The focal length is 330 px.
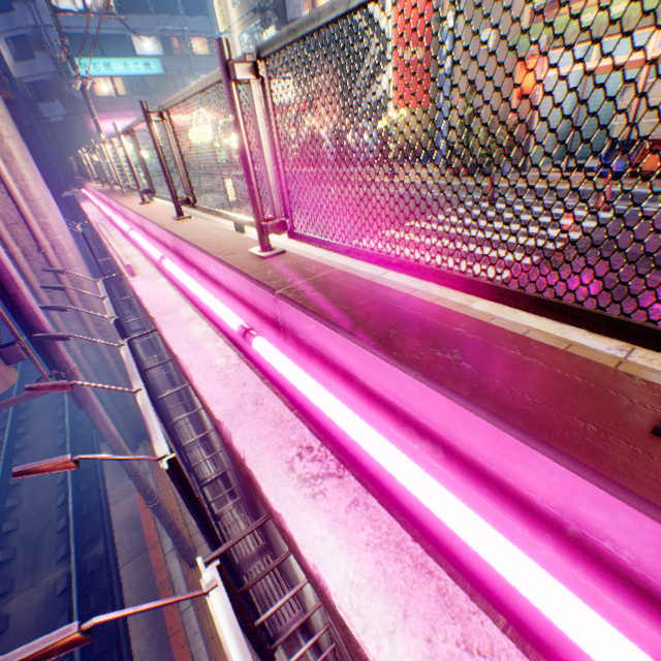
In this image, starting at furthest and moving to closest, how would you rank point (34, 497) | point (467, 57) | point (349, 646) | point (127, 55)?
point (127, 55) > point (34, 497) > point (467, 57) > point (349, 646)

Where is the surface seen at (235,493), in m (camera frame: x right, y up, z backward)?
(-2.34, -4.03, -8.18)

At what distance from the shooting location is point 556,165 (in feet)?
3.44

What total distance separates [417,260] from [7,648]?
1221 centimetres

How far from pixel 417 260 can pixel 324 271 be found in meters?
0.69

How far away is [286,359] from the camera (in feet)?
5.66

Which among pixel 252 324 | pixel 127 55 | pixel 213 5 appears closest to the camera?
pixel 252 324

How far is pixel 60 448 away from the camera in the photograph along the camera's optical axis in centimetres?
1254

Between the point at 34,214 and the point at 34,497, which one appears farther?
the point at 34,497

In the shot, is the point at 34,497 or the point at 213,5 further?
the point at 213,5

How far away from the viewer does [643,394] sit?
0.98 m

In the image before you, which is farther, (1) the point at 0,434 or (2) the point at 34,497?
(1) the point at 0,434

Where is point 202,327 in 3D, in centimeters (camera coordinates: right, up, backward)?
(-129, 3, -334)

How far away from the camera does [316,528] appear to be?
4.98ft

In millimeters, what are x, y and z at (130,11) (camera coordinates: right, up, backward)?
(-18235, 29073, -30156)

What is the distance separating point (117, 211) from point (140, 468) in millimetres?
5994

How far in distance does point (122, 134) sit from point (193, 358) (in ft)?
16.6

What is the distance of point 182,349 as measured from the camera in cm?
302

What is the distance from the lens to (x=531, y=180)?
9.16 m

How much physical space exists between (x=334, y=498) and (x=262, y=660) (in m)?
2.27

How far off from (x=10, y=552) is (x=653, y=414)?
46.6ft

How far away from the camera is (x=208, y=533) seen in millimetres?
3285

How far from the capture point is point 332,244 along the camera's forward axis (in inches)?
84.7
